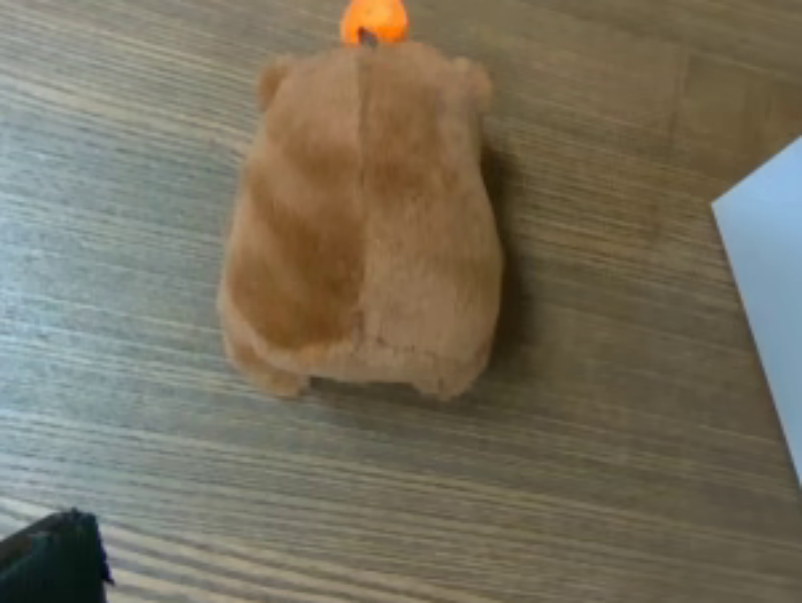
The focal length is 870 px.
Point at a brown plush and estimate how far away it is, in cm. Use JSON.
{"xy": [365, 251], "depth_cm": 21.6}
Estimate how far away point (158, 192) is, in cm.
29.1
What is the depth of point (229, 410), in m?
0.28
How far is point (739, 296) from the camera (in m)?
0.33
